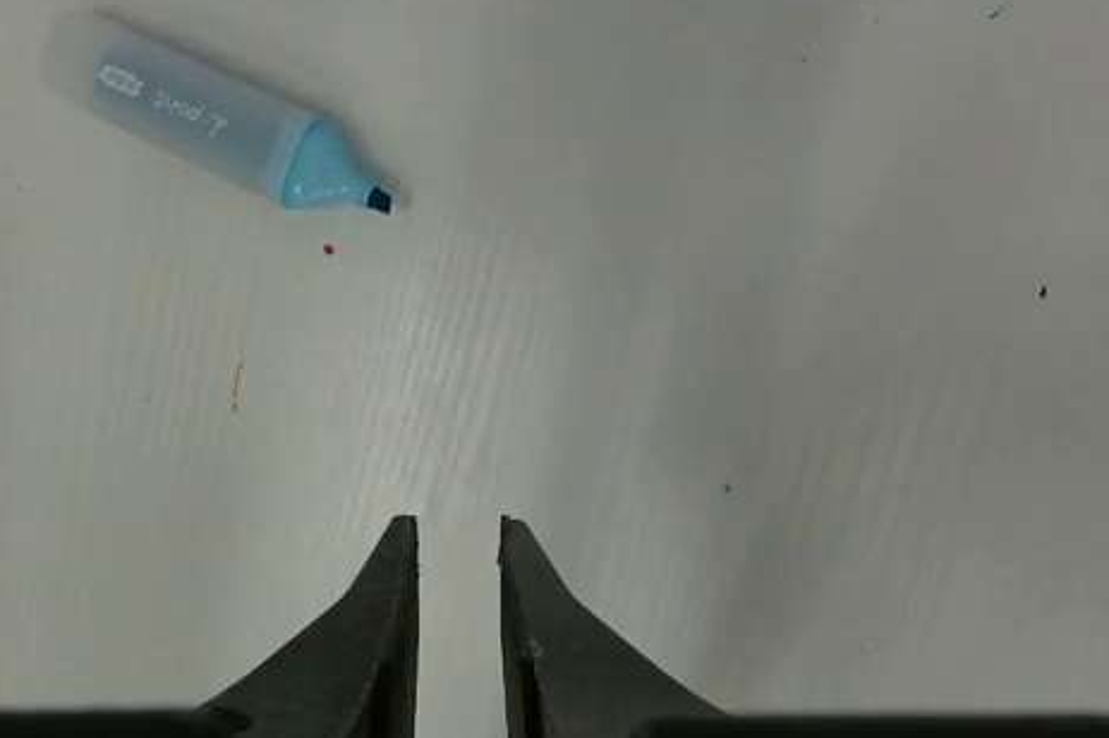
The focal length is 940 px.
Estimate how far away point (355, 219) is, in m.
0.233
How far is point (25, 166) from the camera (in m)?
0.259
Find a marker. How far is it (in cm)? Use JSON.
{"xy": [214, 132], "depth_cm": 22.8}
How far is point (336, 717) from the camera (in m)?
0.074
